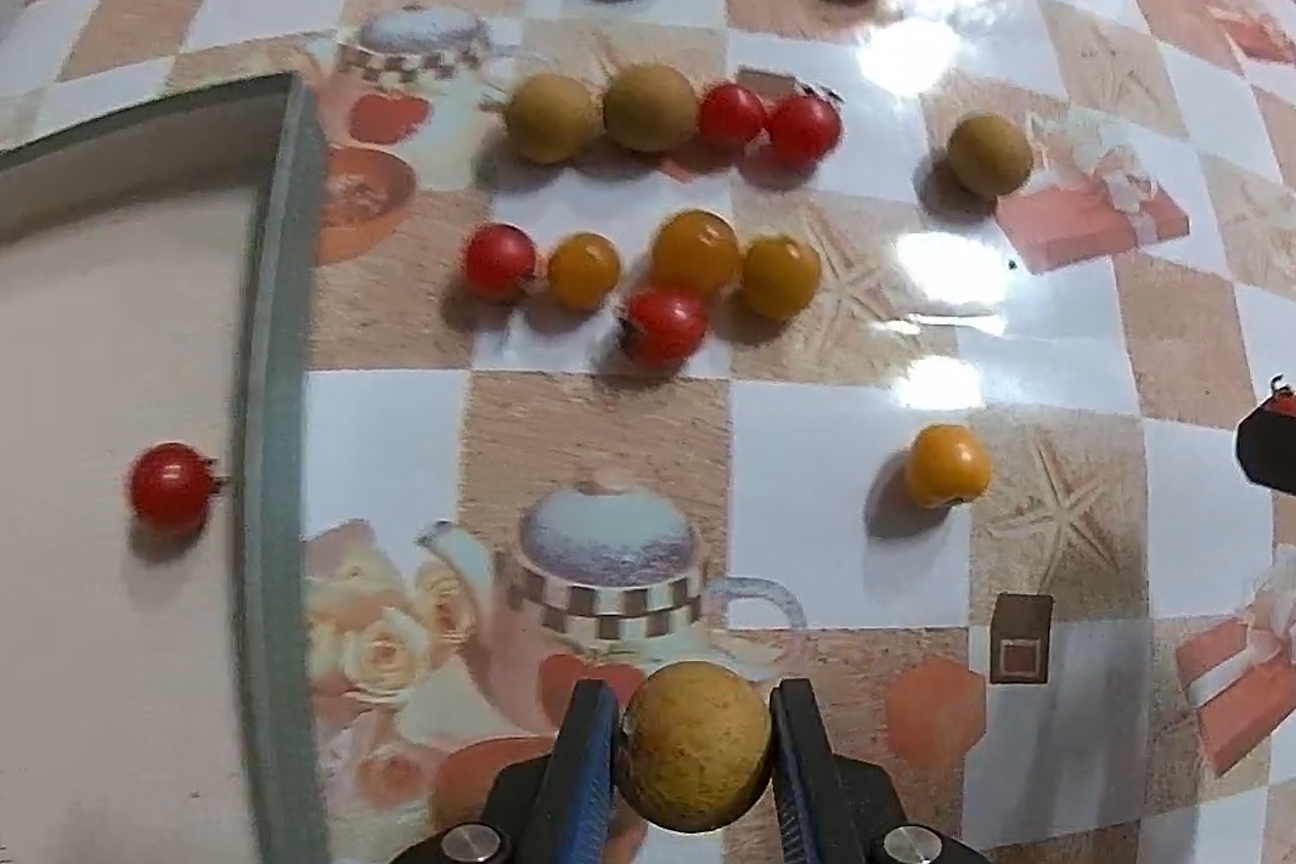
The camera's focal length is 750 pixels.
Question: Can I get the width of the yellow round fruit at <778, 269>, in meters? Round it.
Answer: About 0.02 meters, judging by the image.

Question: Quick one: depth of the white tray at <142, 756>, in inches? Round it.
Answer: Close to 6 inches.

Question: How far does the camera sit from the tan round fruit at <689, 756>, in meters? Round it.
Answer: Its depth is about 0.10 meters.

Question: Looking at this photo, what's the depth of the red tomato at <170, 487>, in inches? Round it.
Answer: Estimated at 6 inches.

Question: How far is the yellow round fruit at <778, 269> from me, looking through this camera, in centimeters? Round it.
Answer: Roughly 18 centimeters.

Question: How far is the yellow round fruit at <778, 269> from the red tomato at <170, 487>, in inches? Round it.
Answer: My estimate is 6 inches.

